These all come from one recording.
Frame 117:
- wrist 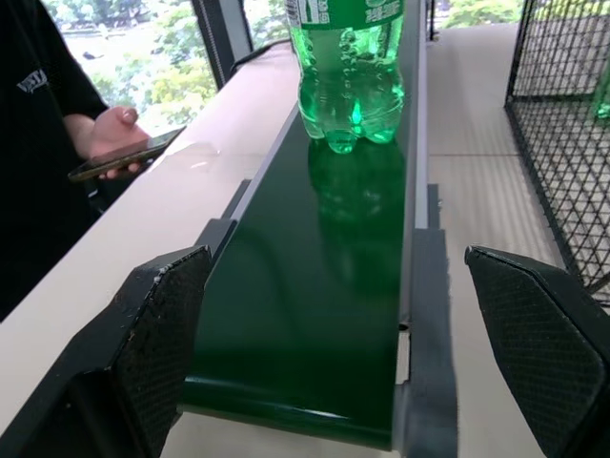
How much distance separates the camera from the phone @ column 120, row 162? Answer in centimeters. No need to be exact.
50 cm
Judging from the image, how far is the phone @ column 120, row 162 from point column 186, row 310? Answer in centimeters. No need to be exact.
49 cm
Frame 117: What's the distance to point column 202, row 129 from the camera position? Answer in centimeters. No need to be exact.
49 cm
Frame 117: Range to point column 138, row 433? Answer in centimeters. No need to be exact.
6 cm
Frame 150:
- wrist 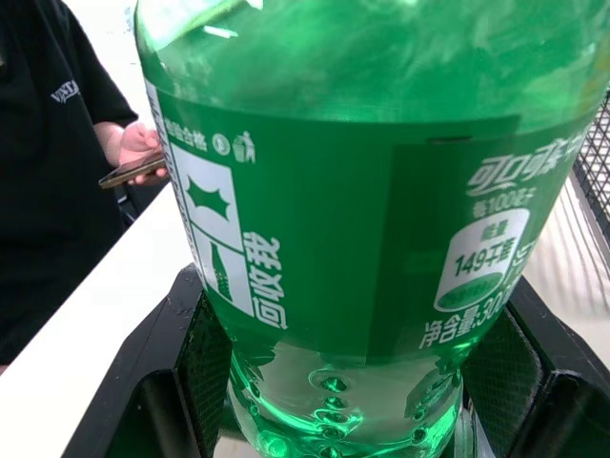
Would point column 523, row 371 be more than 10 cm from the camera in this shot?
no
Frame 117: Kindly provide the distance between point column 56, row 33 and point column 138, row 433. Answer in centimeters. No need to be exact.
75 cm
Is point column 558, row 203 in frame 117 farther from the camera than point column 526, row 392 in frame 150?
yes
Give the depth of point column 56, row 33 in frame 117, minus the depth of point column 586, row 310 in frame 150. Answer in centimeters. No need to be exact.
39 cm
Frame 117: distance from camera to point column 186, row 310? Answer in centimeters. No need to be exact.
8 cm
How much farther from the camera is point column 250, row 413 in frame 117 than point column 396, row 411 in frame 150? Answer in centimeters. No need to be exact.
5 cm
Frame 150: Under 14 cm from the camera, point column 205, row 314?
yes
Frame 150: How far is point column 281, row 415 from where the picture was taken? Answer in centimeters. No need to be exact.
7 cm
